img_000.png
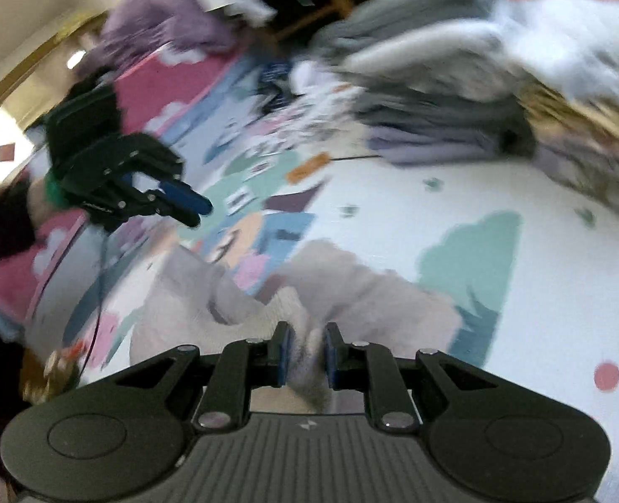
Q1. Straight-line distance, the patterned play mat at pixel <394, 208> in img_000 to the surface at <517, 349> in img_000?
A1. Approximately 0.221 m

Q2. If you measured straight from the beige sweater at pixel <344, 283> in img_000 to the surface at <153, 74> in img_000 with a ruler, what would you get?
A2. Approximately 1.009 m

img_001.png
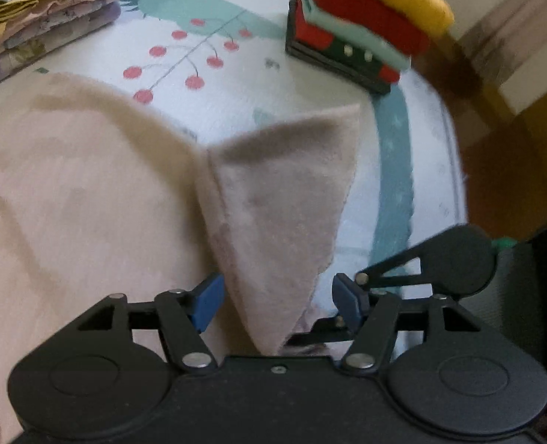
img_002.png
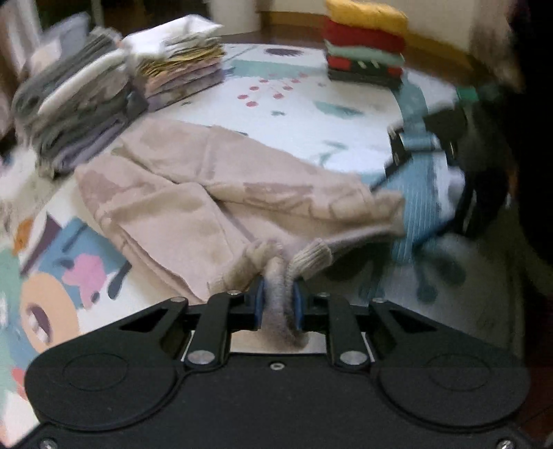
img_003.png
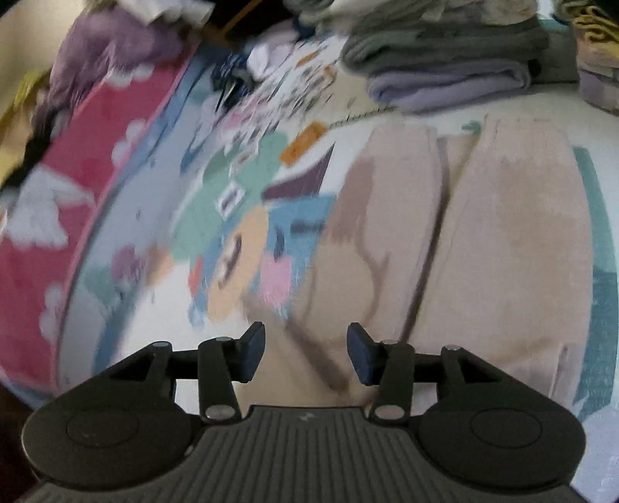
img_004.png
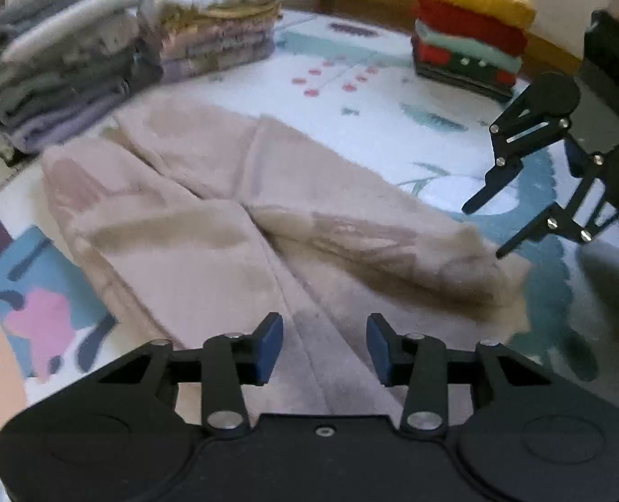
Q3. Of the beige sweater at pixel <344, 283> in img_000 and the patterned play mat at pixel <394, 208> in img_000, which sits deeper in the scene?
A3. The patterned play mat

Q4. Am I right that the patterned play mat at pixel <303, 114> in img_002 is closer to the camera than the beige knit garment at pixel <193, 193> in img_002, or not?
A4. No

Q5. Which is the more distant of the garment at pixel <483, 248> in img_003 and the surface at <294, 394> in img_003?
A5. The surface at <294, 394> in img_003

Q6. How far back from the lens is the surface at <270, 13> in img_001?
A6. Approximately 0.411 m

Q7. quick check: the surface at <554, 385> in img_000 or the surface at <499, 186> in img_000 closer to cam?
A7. The surface at <554, 385> in img_000

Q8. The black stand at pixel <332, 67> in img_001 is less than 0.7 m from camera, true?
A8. Yes

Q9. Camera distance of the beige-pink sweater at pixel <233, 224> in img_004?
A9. Approximately 0.226 m

